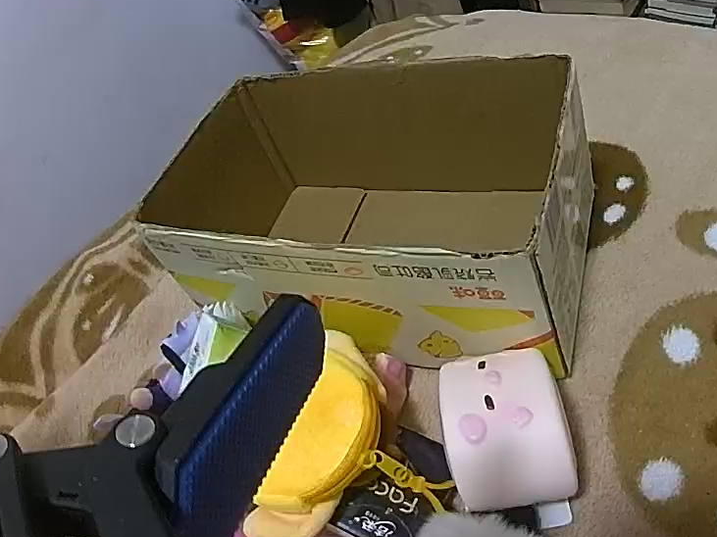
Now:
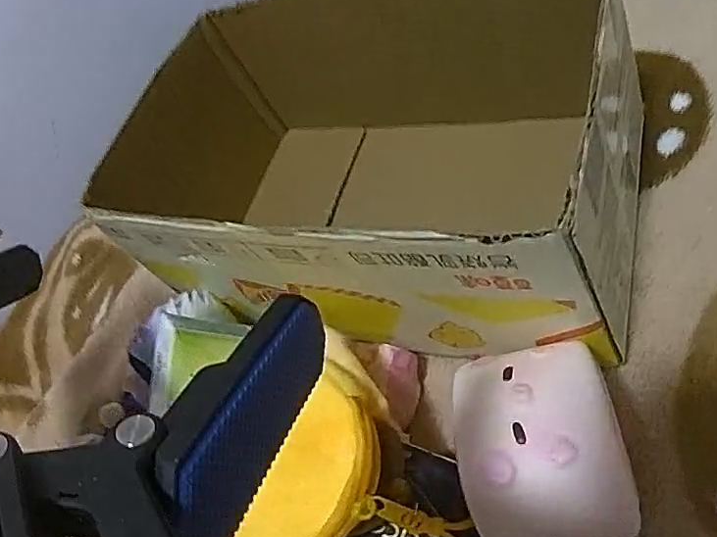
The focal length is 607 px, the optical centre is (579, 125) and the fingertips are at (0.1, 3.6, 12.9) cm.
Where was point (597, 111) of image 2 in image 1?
[556, 185]
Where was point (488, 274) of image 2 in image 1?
[474, 286]
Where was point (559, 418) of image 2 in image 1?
[520, 397]
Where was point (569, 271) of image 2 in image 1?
[532, 286]
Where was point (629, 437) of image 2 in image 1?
[572, 429]
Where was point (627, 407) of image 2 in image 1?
[571, 408]
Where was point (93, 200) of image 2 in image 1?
[146, 218]
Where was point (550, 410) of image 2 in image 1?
[514, 391]
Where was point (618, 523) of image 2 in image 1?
[563, 484]
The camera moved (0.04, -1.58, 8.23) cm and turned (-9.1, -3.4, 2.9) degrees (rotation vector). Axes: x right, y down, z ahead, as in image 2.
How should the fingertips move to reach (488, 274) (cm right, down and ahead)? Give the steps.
Same point in image 1: (474, 286)
Lens distortion: small
With the camera's turn undone = (474, 286) rotated by (9.1, 3.4, -2.9) degrees = (519, 189)
Parallax in y = 189 - 274 = -85 px
Pixels from centre = 189 - 125 = 64 px
Depth = (focal length * move down - pixels from centre * move ahead) / parallax = (607 * (-1.58) - 64 * 8.23) / (-85) = (-959.06 - 526.72) / (-85) = -1485.78 / (-85) = 17.5 cm
Right of the camera = (x - centre x) * depth / focal length = (488 - 579) * 17.5 / 607 = -2.6 cm
Down from the camera = (y - centre y) * depth / focal length = (274 - 125) * 17.5 / 607 = 4.3 cm
Offset = (right, down, depth) - fingertips = (-2.6, 4.3, 17.5) - (0.1, 3.6, 12.9) = (-2.7, 0.7, 4.6) cm
Would closing now pinch that exact spot? no
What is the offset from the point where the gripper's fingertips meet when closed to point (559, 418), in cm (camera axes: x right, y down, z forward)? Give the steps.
Same point in image 1: (520, 397)
Lens distortion: noticeable, but triangulation still works here
With the camera's turn undone = (520, 397) rotated by (9.1, 3.4, -2.9) degrees = (569, 289)
Parallax in y = 289 - 418 = -129 px
Pixels from centre = 289 - 125 = 164 px
Depth = (focal length * move down - pixels from centre * move ahead) / parallax = (607 * (-1.58) - 164 * 8.23) / (-129) = (-959.06 - 1349.72) / (-129) = -2308.78 / (-129) = 17.9 cm
Right of the camera ≈ -0.6 cm
Down from the camera ≈ 9.5 cm
Offset = (right, down, depth) - fingertips = (-0.6, 9.5, 17.9) - (0.1, 3.6, 12.9) = (-0.7, 5.9, 5.0) cm
Would closing now pinch that exact spot? no
